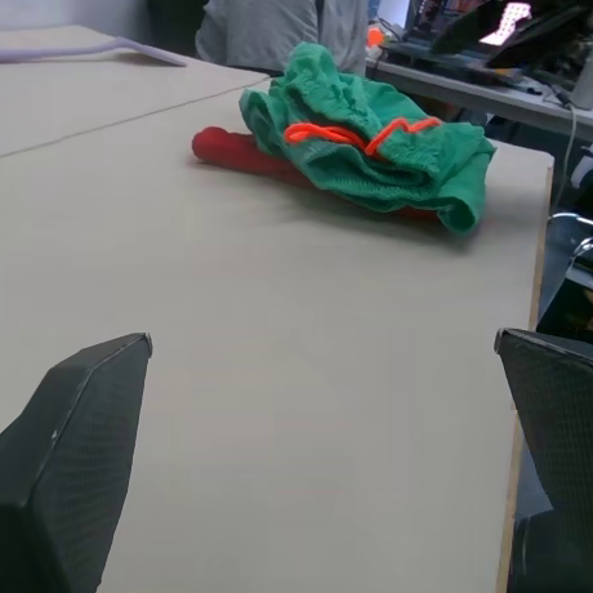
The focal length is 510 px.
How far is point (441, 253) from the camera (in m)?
0.36
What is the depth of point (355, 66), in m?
0.99
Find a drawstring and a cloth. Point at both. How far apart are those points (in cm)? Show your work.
Drawstring: pixel (298, 132), depth ≈ 37.3 cm
Cloth: pixel (432, 168), depth ≈ 35.6 cm
Gap across the image ≈ 9.8 cm
Depth gap = 37.3 - 35.6 = 1.7 cm
Distance = √(gap across the image² + depth gap²) = √(9.8² + 1.7²) = 9.9 cm
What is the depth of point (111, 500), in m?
0.08
